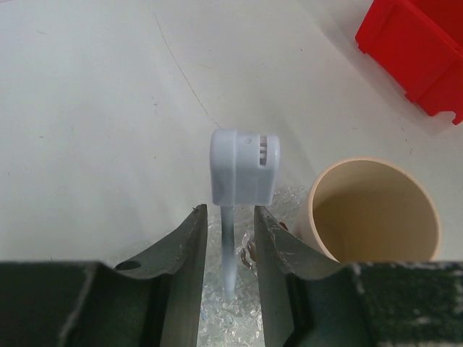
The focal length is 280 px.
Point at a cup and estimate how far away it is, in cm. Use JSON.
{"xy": [365, 211], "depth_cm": 21.9}
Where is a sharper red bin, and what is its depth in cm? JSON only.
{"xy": [412, 36], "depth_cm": 30.3}
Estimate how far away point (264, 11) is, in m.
0.398
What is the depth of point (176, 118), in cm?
31.8
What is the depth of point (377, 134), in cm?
32.0
